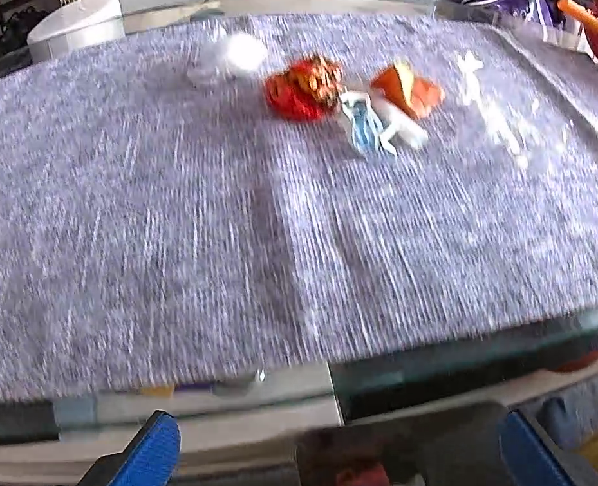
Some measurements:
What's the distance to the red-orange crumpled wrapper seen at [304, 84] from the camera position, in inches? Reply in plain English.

In this image, the depth of the red-orange crumpled wrapper seen at [304, 84] is roughly 9.5 in.

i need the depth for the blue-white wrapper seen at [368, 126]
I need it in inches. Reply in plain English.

The blue-white wrapper seen at [368, 126] has a depth from the camera of 9.3 in.

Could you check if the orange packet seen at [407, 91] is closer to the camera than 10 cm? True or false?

false

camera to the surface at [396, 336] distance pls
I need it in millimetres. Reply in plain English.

The z-distance from the camera to the surface at [396, 336] is 170 mm.

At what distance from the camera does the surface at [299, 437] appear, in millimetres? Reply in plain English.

In camera coordinates, the surface at [299, 437] has a depth of 287 mm.

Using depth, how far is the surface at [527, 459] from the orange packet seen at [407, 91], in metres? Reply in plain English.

Going straight from the surface at [527, 459] to the orange packet seen at [407, 91] covers 0.255 m.

